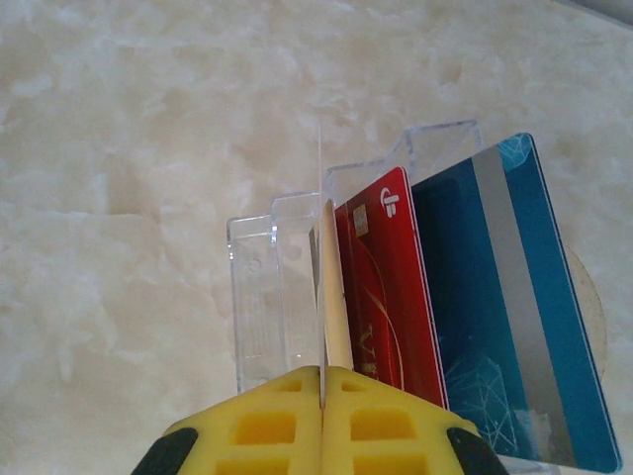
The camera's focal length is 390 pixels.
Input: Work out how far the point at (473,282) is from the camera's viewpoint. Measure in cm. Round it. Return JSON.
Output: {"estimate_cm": 12}
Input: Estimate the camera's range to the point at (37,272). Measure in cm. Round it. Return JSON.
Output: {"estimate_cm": 22}
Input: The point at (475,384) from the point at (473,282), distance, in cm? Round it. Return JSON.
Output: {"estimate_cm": 3}
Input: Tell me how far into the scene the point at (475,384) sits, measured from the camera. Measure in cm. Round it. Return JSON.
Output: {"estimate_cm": 11}
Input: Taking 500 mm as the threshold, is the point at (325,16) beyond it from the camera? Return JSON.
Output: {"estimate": false}
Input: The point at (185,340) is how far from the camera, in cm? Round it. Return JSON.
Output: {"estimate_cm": 20}
